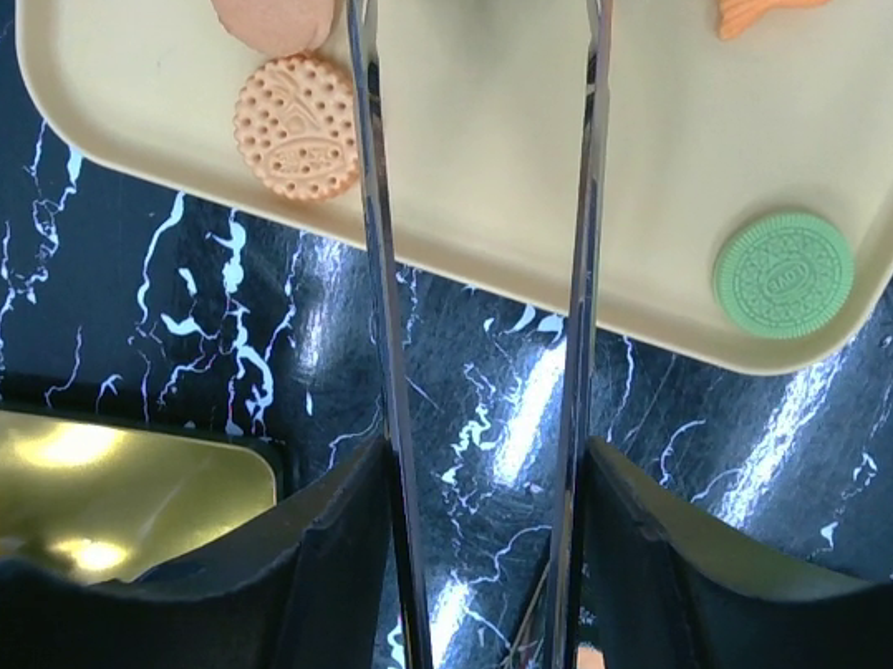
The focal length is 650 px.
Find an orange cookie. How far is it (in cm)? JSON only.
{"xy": [295, 133], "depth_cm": 22.0}
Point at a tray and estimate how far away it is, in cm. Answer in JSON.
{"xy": [837, 111], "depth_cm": 20.7}
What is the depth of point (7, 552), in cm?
32.7
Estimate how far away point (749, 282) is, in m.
0.224
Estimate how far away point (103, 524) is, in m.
0.311
